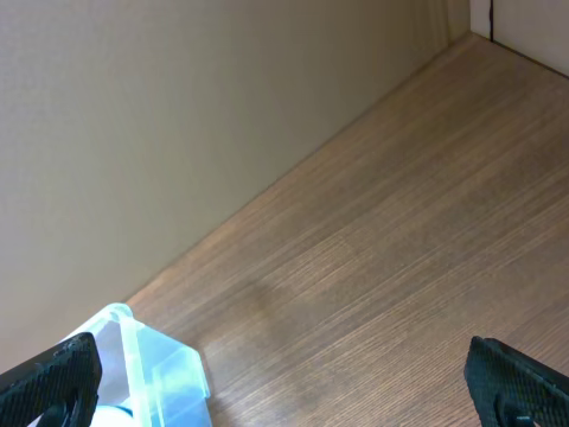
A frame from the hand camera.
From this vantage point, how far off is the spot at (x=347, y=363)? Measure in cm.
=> roughly 39.8 centimetres
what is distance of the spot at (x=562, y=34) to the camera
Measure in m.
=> roughly 0.407 metres
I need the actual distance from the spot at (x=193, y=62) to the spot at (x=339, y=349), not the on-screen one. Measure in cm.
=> roughly 34.0 centimetres
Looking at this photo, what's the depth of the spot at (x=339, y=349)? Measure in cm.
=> roughly 41.0 centimetres
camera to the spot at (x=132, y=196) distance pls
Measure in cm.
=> roughly 47.9 centimetres
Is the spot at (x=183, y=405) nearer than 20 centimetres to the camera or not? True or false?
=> false
